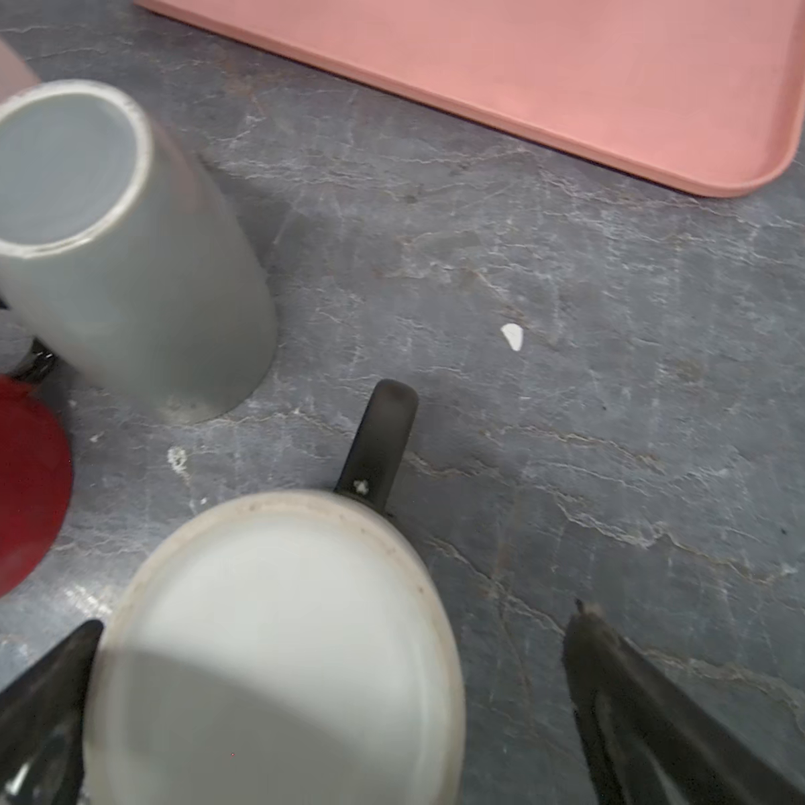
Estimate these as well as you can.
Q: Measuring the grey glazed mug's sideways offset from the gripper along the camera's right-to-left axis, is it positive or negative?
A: Positive.
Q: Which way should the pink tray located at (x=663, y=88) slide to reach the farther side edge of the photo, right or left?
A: Left.
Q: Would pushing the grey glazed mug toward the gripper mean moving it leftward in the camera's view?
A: No.
